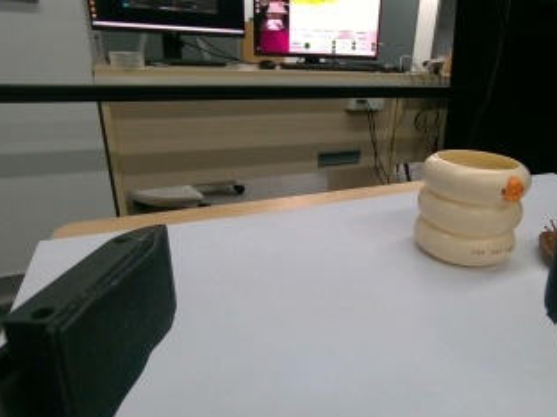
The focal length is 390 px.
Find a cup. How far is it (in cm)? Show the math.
Pixel: (477, 182)
Edge pixels: (417, 199), (521, 216)
Size in the image = sqrt((521 - 417)**2 + (216 - 199)**2) = 105 px
Physical size ~ 9.7 cm
Distance = focal length * physical size / size in the image = 390 * 9.7 / 105 = 36.0 cm
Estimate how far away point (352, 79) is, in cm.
160.9
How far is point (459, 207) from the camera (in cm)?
35.9
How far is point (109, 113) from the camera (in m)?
1.287
